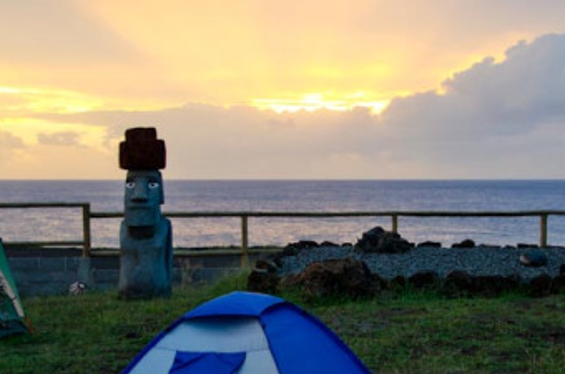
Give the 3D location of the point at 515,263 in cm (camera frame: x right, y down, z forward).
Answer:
(351, 116, 1396)

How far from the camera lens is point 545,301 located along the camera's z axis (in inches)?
468

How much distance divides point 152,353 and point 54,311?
738 cm

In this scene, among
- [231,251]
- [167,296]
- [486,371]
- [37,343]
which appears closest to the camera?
[486,371]

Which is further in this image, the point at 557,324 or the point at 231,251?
the point at 231,251

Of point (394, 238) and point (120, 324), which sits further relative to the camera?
point (394, 238)

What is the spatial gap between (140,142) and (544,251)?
6.68 m

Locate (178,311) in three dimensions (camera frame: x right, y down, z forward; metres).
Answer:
(-1.38, 1.65, 12.09)

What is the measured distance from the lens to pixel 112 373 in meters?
8.63

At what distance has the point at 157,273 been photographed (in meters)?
13.4

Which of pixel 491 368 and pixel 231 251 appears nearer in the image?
pixel 491 368

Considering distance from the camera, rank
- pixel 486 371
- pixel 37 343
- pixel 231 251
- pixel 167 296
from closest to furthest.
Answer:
pixel 486 371, pixel 37 343, pixel 167 296, pixel 231 251

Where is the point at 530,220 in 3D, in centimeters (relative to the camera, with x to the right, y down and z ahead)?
(2022, 273, 7560)

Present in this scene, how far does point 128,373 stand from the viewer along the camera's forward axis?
5.55m

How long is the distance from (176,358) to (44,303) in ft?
28.2

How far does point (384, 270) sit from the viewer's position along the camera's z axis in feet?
43.9

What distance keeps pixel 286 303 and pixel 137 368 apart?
1.03 metres

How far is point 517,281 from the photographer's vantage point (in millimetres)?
12473

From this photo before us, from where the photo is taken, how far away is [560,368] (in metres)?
8.45

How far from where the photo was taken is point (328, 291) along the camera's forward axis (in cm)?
1213

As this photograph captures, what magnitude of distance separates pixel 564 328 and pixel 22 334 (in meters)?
6.20

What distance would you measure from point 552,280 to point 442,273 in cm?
148

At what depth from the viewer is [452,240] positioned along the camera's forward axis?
1894 inches
